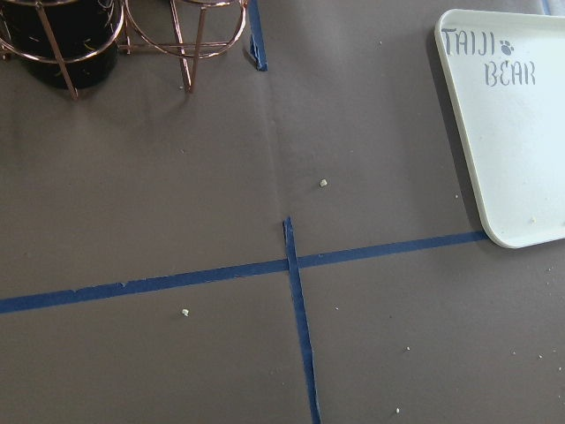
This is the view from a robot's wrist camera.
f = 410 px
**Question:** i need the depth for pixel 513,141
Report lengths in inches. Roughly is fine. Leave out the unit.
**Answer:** 18

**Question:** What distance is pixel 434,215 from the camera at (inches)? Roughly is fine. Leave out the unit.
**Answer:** 16

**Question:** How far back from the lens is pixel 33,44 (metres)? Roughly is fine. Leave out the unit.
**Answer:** 0.26

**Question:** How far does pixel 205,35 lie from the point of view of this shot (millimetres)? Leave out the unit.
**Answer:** 361

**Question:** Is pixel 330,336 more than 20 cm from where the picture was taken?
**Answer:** yes

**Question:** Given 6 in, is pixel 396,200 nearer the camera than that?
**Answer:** no

